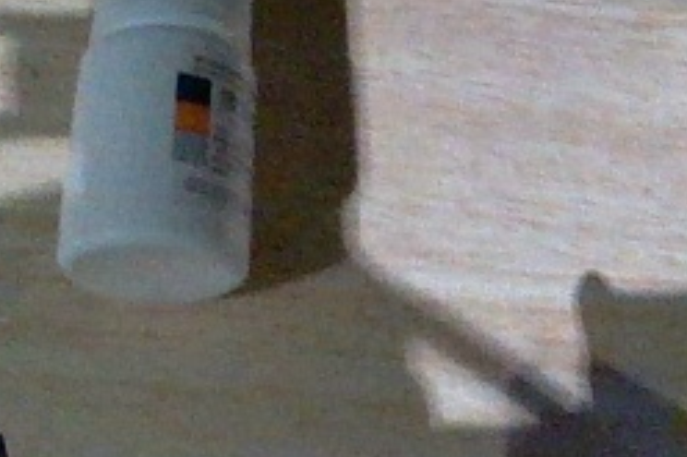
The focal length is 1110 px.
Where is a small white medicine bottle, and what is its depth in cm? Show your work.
Position in the image: (153, 222)
Edge pixels: (77, 112), (251, 121)
Size in the image = √((251 - 77)² + (121 - 112)²) = 174 px
Physical size ≈ 2.7 cm
Distance from the camera = focal length · physical size / size in the image = 1110 · 2.7 / 174 = 17.2 cm
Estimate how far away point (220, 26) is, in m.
0.173
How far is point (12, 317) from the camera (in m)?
0.181
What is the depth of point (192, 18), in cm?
17.1
